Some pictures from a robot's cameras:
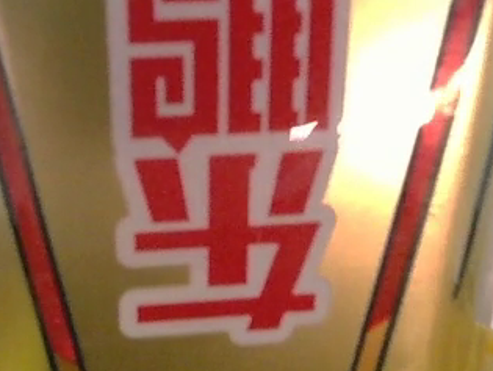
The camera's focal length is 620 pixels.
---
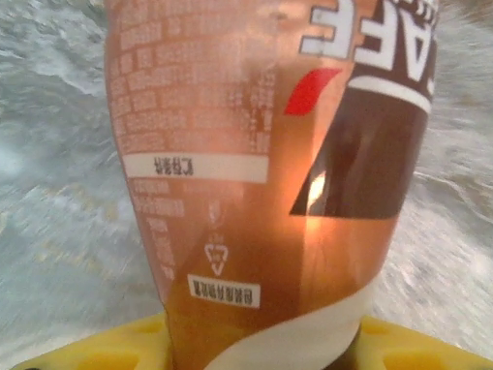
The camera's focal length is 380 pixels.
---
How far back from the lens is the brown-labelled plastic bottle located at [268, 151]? 2.1 in
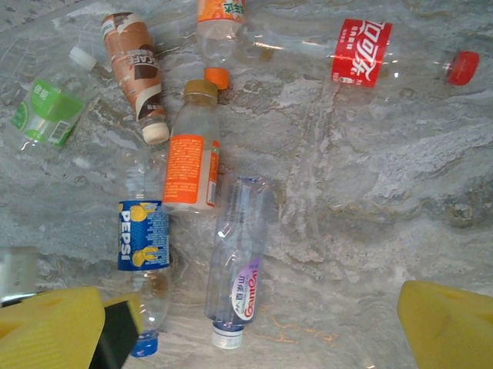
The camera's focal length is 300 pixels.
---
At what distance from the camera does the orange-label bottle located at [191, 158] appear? 12.7 in
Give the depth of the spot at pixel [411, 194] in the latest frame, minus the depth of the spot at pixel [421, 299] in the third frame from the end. 9.9 in
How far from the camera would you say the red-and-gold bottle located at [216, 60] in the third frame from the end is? 1.9 in
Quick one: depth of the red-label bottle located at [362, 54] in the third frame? 11.2 in
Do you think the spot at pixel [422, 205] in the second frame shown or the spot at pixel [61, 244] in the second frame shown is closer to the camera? the spot at pixel [61, 244] in the second frame shown
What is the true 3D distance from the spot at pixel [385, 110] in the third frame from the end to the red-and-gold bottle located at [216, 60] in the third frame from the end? 0.6 in
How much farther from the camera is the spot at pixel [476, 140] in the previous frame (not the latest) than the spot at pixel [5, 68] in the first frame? 4.8 in
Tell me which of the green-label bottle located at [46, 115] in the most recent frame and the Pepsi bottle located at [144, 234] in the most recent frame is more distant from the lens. the green-label bottle
